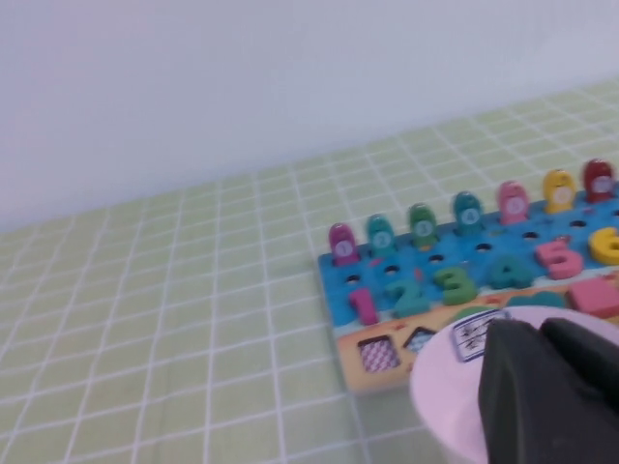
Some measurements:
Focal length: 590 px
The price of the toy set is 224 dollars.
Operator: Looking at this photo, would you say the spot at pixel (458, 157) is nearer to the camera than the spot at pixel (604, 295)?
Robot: no
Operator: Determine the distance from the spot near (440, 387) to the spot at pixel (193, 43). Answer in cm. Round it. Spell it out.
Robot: fifty-two centimetres
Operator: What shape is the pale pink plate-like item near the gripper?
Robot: Round
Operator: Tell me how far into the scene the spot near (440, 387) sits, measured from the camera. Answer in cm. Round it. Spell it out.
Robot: thirty-three centimetres
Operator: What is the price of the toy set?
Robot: 224 dollars
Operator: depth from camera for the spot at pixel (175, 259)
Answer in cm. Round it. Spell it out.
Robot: sixty centimetres
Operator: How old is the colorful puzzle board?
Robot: I can't tell its age from the photo.
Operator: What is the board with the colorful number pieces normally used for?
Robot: Helping children learn numbers and counting
